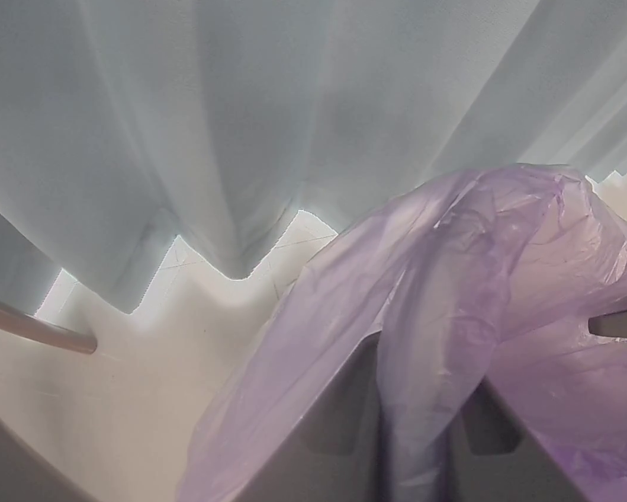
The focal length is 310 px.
Q: Quick one: depth of the point at (x=283, y=149)? Reply in plain English.
A: In this image, the depth of the point at (x=283, y=149) is roughly 32.9 centimeters.
Q: Quick one: depth of the point at (x=492, y=106)? Reply in plain English.
A: In this image, the depth of the point at (x=492, y=106) is roughly 34.7 centimeters.
Q: Quick one: depth of the point at (x=403, y=157)? Reply in plain English.
A: In this image, the depth of the point at (x=403, y=157) is roughly 31.2 centimeters.
Q: Quick one: depth of the point at (x=439, y=73)? Reply in plain English.
A: In this image, the depth of the point at (x=439, y=73) is roughly 21.0 centimeters.
Q: Quick one: depth of the point at (x=189, y=166)? Reply in plain English.
A: In this image, the depth of the point at (x=189, y=166) is roughly 23.8 centimeters.
Q: Quick one: depth of the point at (x=626, y=197)? Reply in plain English.
A: In this image, the depth of the point at (x=626, y=197) is roughly 69.6 centimeters.
Q: I'd like the distance from the camera to the point at (x=396, y=141). Reply in plain English.
A: From where the picture was taken, the point at (x=396, y=141) is about 30.1 centimeters away.
Q: Between the point at (x=403, y=157) and the point at (x=492, y=106), what's the distance? Reply in plain English.
A: The Euclidean distance from the point at (x=403, y=157) to the point at (x=492, y=106) measures 18.3 centimeters.
